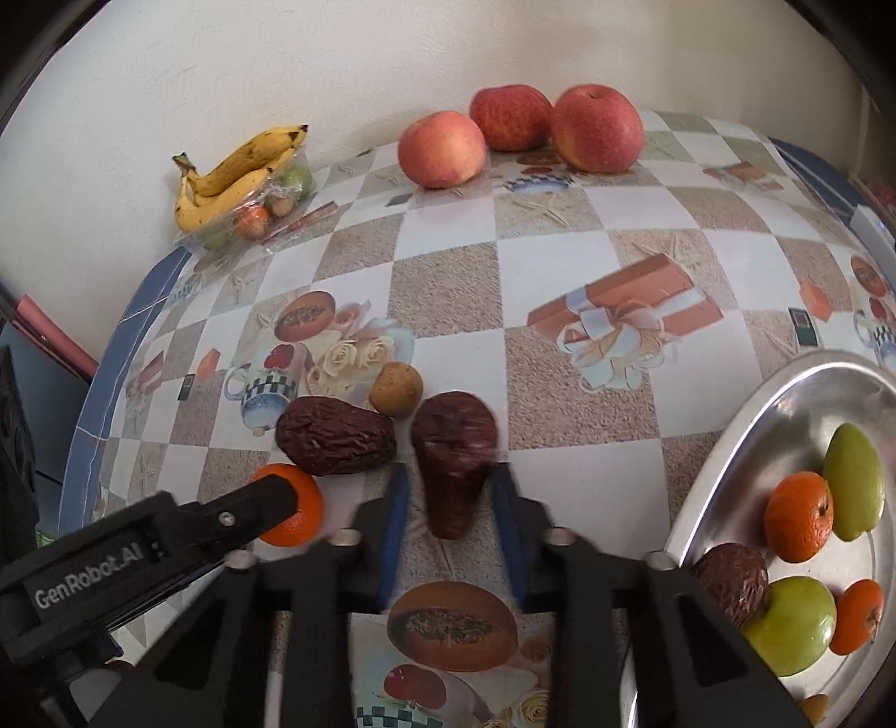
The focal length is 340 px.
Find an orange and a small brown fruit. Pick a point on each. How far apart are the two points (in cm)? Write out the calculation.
Orange: pixel (307, 516), depth: about 13.0 cm
Small brown fruit: pixel (396, 390), depth: about 14.7 cm
Difference in the image plane: about 6.6 cm
Depth difference = 14.7 - 13.0 = 1.7 cm
Distance = sqrt(difference in the image plane^2 + depth difference^2) = sqrt(6.6^2 + 1.7^2) = 6.8 cm
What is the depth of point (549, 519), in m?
0.087
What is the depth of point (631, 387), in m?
0.135
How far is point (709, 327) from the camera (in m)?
0.132
